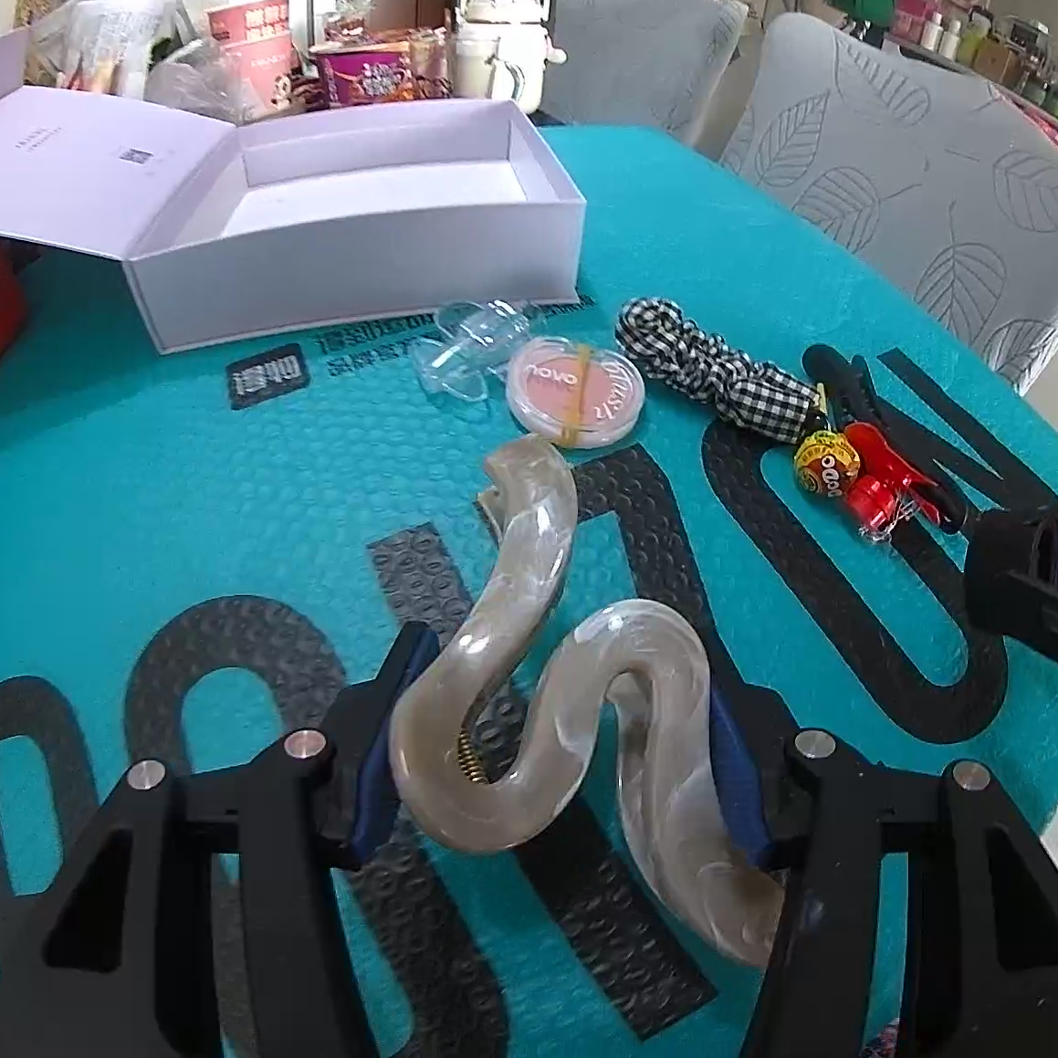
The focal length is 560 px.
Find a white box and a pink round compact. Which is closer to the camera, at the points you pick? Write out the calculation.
White box: at (244, 198), depth ≈ 34.1 cm
Pink round compact: at (579, 396), depth ≈ 21.2 cm
Depths: 21.2 < 34.1
Answer: pink round compact
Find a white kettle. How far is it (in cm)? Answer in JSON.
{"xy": [512, 42], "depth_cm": 44.1}
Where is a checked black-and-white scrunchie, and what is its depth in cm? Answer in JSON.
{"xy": [756, 396], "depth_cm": 21.5}
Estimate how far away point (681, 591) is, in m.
0.178
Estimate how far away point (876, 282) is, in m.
0.325
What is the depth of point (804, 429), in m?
0.215
